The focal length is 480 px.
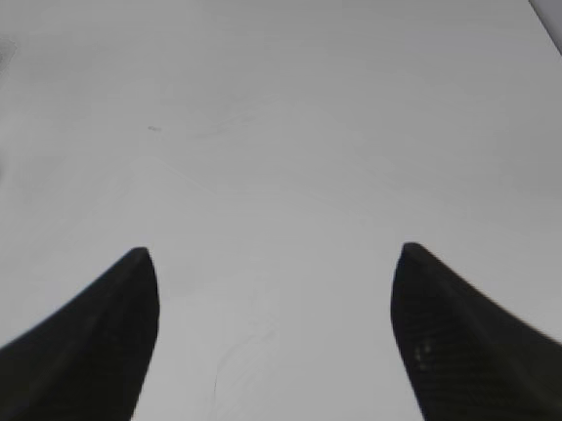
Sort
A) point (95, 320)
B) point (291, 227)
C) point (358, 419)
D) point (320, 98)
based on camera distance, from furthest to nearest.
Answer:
point (320, 98) > point (291, 227) > point (358, 419) > point (95, 320)

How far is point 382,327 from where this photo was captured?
26.7 centimetres

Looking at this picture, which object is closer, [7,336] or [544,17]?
[7,336]

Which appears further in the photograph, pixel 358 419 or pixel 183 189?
pixel 183 189

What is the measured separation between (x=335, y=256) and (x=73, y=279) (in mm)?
159

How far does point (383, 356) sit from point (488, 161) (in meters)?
0.169

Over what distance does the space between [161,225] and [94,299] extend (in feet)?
0.751

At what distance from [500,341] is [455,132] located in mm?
311

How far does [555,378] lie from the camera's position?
2.69 inches

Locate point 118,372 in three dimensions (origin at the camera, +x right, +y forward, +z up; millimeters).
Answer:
(-31, 95, -31)

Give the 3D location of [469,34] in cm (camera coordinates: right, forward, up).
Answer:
(17.7, 44.5, 16.5)

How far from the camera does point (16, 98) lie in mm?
409

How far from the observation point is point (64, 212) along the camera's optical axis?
0.326 m

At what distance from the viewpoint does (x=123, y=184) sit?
0.341 m

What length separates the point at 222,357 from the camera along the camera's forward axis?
261 mm

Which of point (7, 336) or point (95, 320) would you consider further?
point (7, 336)

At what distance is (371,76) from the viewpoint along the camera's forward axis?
412mm

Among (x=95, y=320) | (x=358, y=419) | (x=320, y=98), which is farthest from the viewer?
(x=320, y=98)

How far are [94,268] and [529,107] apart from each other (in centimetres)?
34.1

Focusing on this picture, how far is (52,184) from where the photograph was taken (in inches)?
13.52

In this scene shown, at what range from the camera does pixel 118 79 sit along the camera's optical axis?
1.388 feet

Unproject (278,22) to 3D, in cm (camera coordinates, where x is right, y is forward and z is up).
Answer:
(-0.3, 47.2, 18.8)
